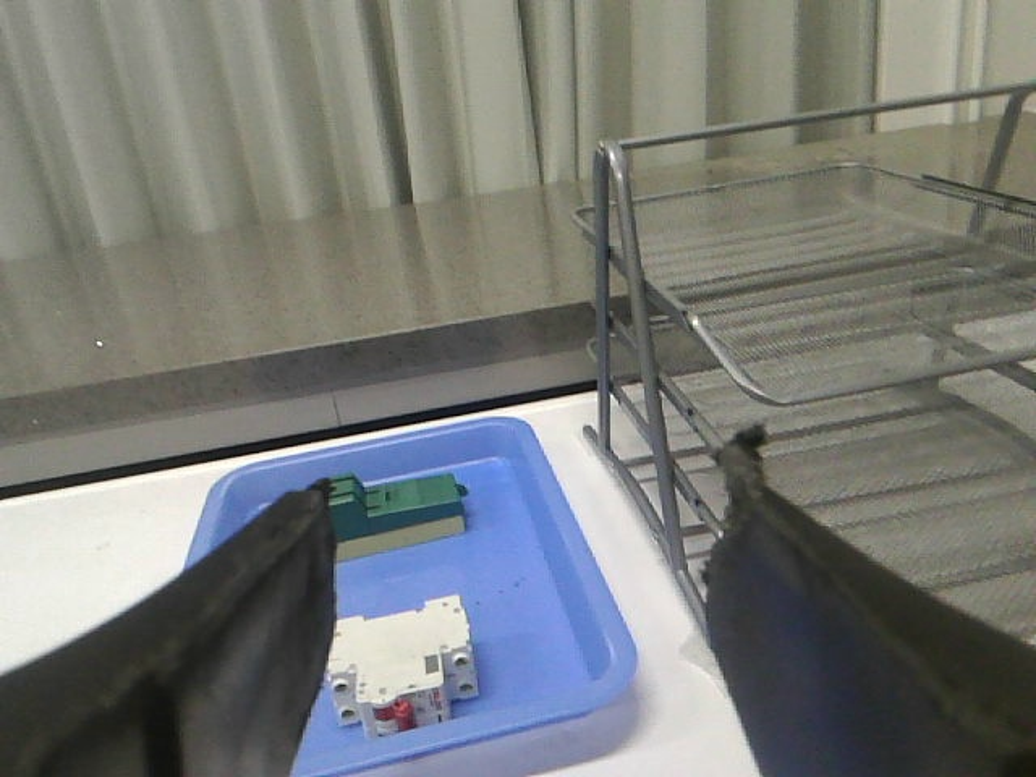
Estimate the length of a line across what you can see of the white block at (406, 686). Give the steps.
Physical span ~ 6.3 cm
Edge pixels: (391, 616), (415, 727)
Span in the image = sqrt((415 - 391)**2 + (727 - 616)**2) = 114 px
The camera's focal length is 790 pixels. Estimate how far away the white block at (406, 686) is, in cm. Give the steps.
Depth = focal length * physical span / span in the image = 790 * 6.3 / 114 = 43.7 cm
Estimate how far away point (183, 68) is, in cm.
115.3
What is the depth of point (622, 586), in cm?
50.9
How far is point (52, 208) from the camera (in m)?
1.21
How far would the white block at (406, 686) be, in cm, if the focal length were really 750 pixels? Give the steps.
Depth = focal length * physical span / span in the image = 750 * 6.3 / 114 = 41.4 cm
